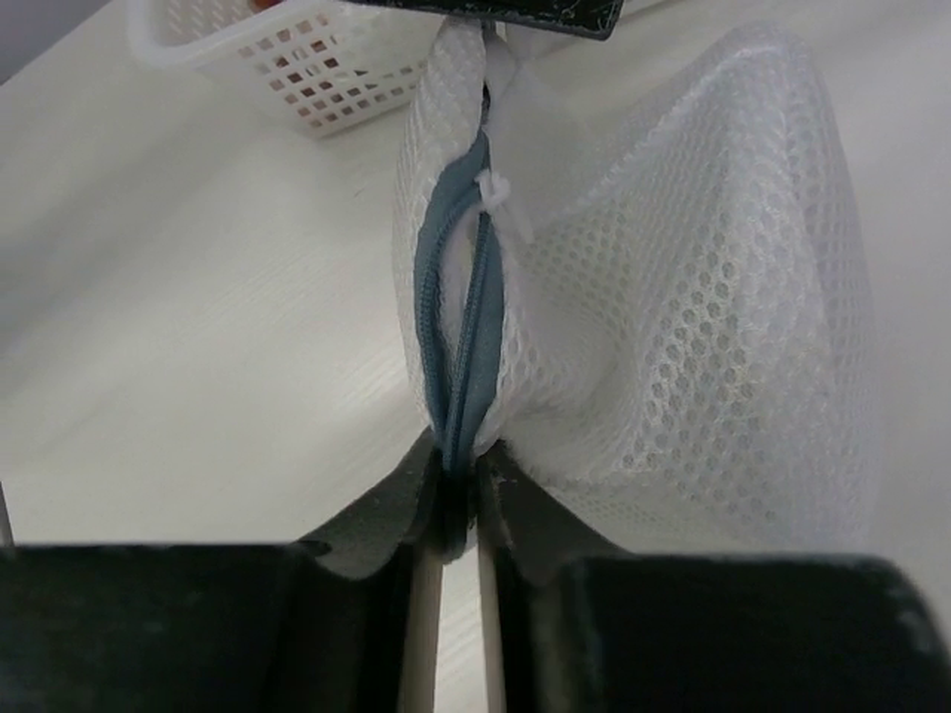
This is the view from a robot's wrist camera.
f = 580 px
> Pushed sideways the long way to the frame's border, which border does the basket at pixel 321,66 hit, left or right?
right
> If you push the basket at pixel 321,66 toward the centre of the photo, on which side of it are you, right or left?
left
